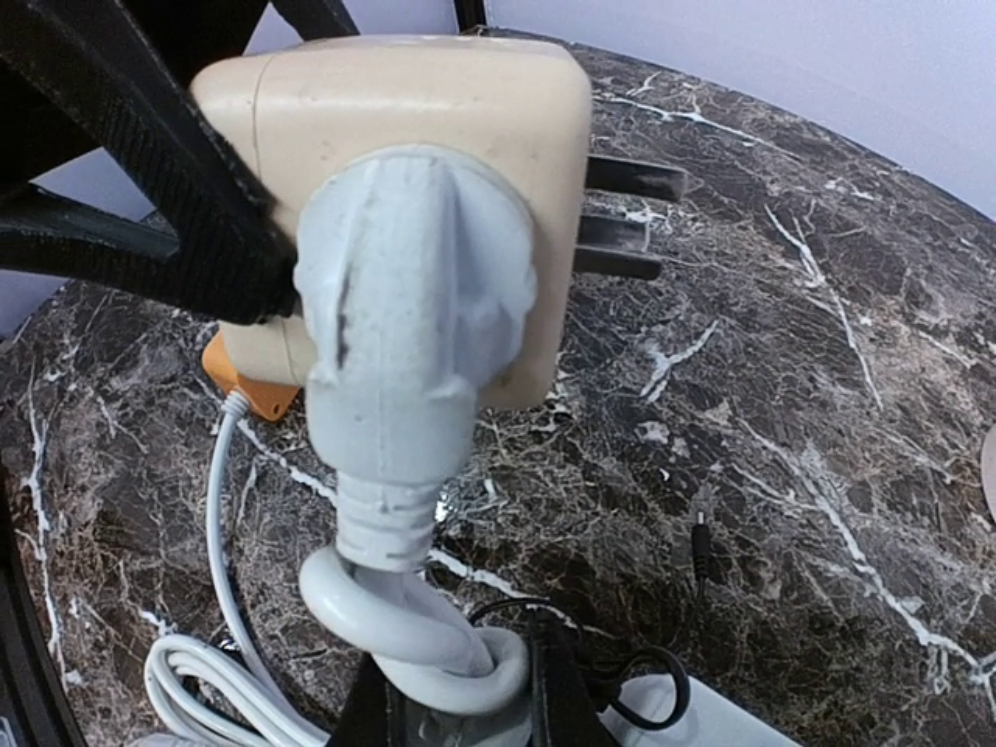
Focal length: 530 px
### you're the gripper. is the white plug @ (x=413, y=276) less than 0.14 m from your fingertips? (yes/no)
yes

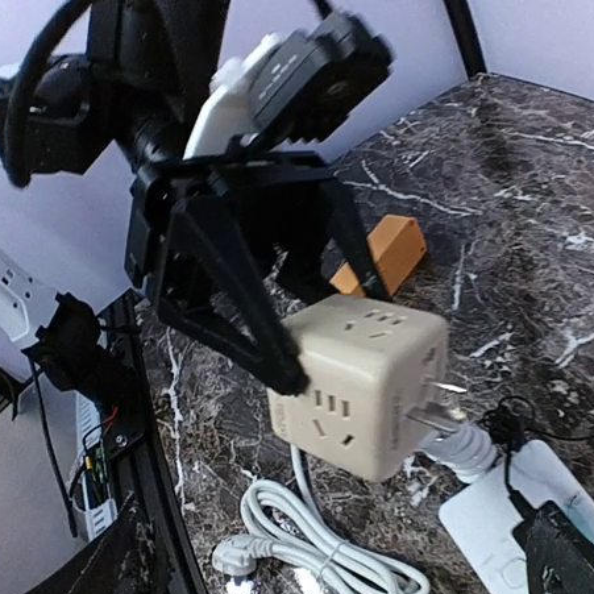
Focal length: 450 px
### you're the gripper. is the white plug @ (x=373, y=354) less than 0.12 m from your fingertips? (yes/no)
yes

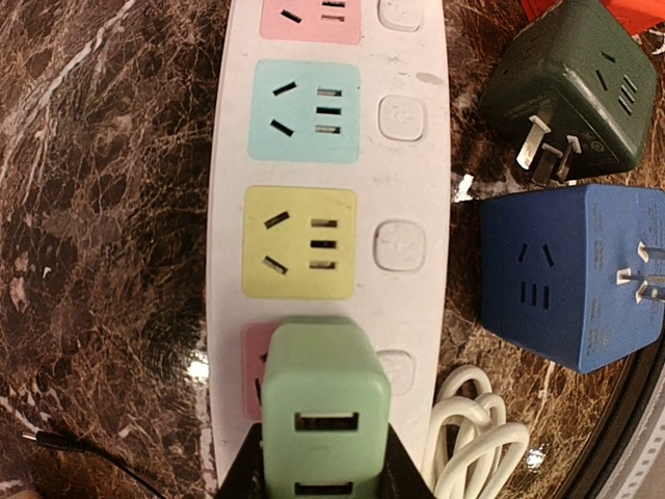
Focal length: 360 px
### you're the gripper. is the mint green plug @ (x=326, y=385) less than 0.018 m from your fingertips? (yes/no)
no

